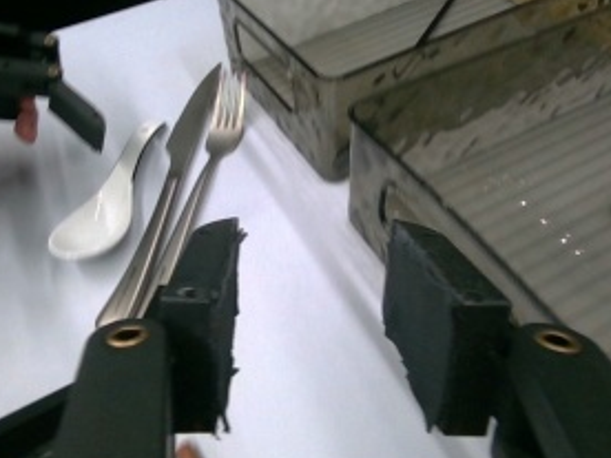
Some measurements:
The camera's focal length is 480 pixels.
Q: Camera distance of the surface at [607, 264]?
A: 10.1 inches
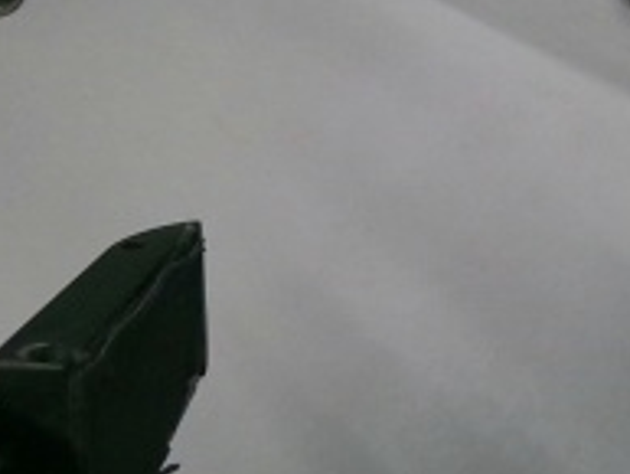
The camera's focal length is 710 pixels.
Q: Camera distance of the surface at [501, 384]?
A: 5.5 inches
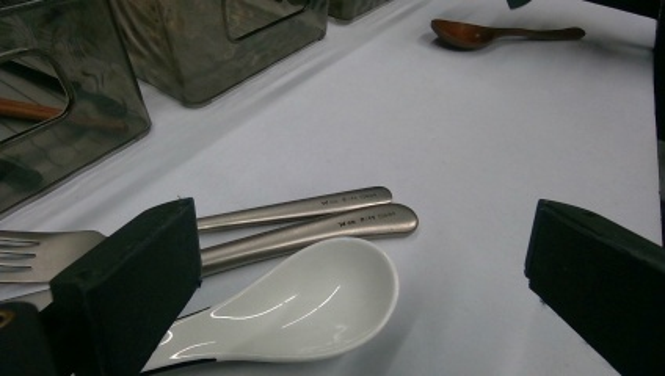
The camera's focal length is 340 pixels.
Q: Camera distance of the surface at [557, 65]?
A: 12.1 inches
